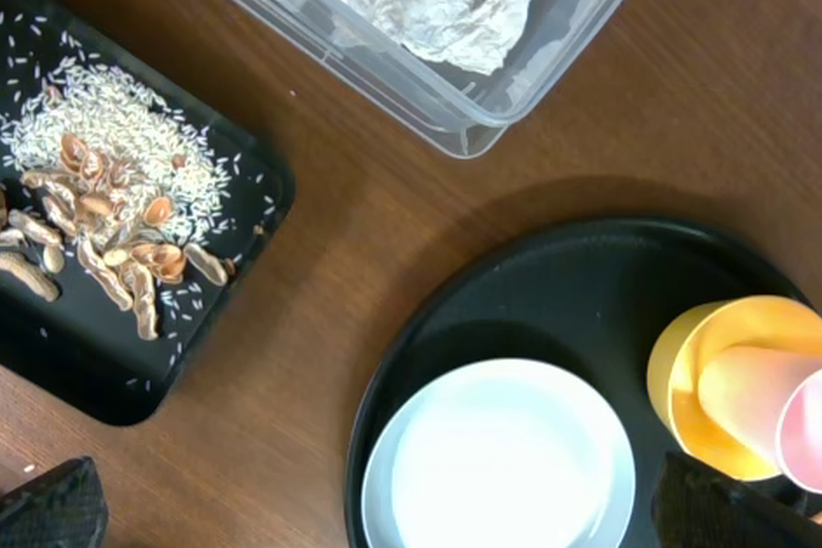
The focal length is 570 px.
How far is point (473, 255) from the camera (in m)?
0.38
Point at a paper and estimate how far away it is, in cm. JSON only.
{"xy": [458, 28], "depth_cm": 34.3}
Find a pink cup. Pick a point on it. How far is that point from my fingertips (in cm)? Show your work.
Where the fingertips would meet: pixel (378, 486), depth ≈ 9.5 cm
Pink cup: pixel (807, 407), depth ≈ 31.7 cm
Forward = object depth - fingertip depth = 31.7 - 9.5 = 22.2 cm
Right of the fingertips ≈ 24.0 cm
Down from the fingertips ≈ 3.5 cm
Distance = √(forward² + right² + down²) = √(22.2² + 24.0² + 3.5²) = 32.9 cm
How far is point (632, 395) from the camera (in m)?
0.40
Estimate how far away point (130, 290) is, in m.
0.35
